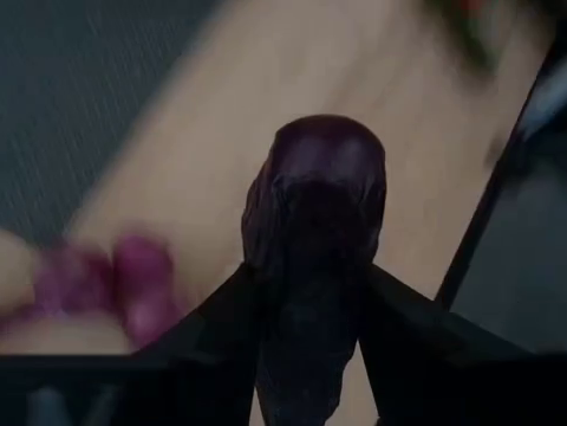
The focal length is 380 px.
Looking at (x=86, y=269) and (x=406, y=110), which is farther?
(x=406, y=110)

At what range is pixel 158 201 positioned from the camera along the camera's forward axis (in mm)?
317

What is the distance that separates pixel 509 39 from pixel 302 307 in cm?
51.2

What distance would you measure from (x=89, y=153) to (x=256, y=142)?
141 mm

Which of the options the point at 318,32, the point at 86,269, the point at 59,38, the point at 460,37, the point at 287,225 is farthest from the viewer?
the point at 460,37

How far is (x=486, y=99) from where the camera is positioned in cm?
44.2

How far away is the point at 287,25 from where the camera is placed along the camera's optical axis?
1.211 feet

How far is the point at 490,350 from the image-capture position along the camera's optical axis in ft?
0.20

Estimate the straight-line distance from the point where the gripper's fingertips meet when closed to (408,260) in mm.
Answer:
304

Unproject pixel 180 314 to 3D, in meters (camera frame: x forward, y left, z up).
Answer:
(0.256, 0.070, -0.068)

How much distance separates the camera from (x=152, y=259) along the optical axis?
0.888ft

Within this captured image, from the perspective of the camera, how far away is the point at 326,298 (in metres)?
0.09

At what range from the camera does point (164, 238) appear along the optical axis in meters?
0.32

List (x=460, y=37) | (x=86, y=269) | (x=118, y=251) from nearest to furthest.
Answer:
1. (x=86, y=269)
2. (x=118, y=251)
3. (x=460, y=37)

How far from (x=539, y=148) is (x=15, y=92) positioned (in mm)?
612

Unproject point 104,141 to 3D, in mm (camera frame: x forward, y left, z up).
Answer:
(307, 146, 58)

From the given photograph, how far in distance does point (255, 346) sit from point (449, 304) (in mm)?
365

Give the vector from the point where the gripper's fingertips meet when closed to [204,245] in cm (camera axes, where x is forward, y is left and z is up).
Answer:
(21.6, 7.5, -0.8)

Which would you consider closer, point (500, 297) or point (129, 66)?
point (129, 66)

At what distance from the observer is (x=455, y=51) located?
431mm

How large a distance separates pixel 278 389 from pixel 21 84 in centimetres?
31.2

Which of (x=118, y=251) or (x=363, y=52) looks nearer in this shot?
(x=118, y=251)

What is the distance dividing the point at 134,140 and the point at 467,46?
1.210 feet

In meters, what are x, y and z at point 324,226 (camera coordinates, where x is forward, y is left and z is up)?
(0.087, -0.009, -0.003)

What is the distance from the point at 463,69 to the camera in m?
0.43

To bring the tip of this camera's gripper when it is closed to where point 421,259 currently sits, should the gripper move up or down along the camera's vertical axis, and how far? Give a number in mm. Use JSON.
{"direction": "down", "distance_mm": 28}

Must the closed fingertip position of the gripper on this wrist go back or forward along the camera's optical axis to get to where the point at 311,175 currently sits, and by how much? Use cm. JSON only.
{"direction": "back", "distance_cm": 2.4}
